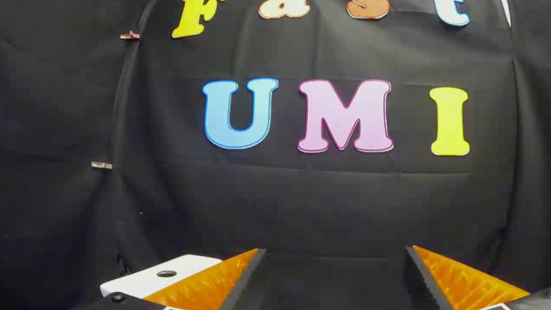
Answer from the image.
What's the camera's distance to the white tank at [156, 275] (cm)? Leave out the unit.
56.1
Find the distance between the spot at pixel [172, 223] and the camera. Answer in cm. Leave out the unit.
110.4
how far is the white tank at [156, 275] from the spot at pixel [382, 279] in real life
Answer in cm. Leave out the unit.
79.0
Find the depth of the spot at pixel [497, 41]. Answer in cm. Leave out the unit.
87.8
